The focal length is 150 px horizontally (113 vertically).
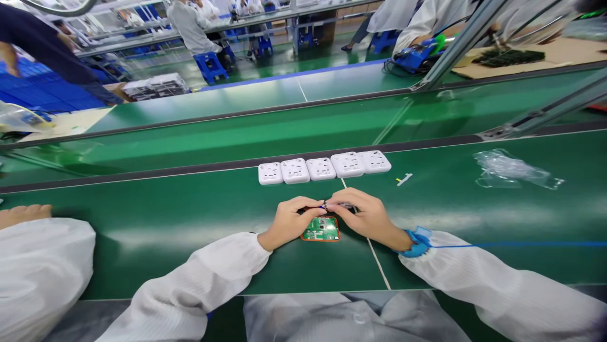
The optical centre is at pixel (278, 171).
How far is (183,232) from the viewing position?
1.656ft

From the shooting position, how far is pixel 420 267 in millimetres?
227

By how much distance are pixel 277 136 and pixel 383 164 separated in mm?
433

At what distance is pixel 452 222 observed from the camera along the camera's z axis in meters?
0.294

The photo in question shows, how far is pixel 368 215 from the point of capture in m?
0.240

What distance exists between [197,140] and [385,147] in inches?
27.53

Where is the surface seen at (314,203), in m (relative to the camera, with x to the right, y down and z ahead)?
(0.068, 0.079, 0.279)

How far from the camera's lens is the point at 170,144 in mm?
670

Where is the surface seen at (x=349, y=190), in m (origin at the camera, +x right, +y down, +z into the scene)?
(0.132, 0.046, 0.273)

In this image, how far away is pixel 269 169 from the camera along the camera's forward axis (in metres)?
0.400

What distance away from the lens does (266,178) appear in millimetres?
381

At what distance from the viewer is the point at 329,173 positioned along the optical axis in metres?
0.369

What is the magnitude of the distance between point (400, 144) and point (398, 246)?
34.9 centimetres

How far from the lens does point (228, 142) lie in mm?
651

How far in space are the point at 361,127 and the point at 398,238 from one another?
0.684m

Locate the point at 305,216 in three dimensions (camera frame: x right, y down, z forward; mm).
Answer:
(51, 108, 272)

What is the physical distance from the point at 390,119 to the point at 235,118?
73.2cm
